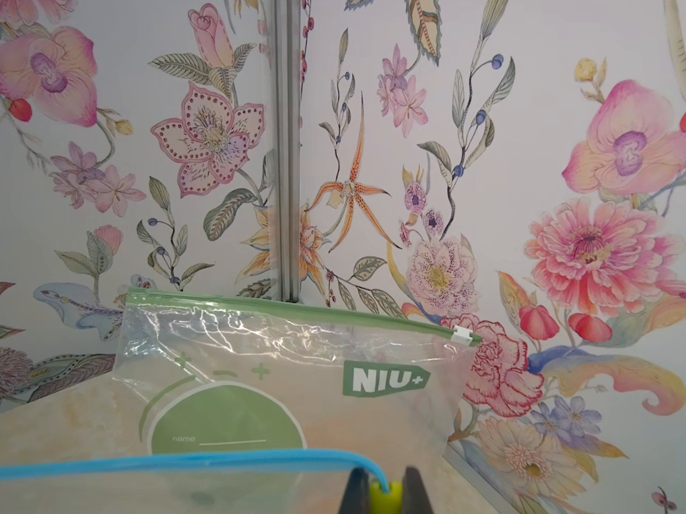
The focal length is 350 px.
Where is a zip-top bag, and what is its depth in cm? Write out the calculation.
Location: (246, 374)
Endpoints: (114, 367), (458, 400)
Apparent size = √((458 − 114)² + (400 − 367)²) = 346 px
True size ≈ 24.6 cm
Distance from the camera = focal length × true size / apparent size = 350 × 24.6 / 346 = 24.9 cm
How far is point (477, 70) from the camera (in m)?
0.358
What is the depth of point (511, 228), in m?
0.383
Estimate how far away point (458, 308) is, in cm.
46.6
